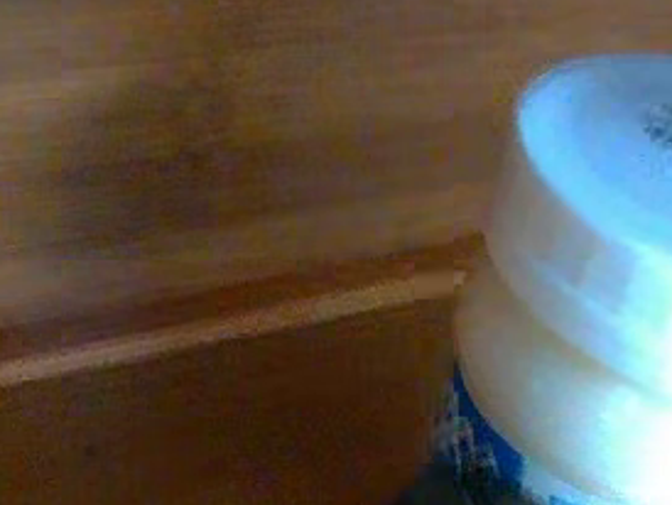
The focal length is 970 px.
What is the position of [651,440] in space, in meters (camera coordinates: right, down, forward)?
(0.029, 0.017, 0.087)

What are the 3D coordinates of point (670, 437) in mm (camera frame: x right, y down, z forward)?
(31, 17, 86)

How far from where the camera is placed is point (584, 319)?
0.282ft

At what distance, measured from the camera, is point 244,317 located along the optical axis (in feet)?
0.714

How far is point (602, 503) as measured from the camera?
0.305 feet

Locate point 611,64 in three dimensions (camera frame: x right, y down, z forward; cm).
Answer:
(3.2, -2.1, 11.4)

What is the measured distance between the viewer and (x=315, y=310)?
22.1 centimetres

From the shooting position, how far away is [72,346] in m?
0.207

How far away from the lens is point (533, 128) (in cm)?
9.7

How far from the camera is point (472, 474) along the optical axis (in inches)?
3.93

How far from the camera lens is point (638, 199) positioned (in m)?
0.088

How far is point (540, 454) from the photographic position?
95 millimetres
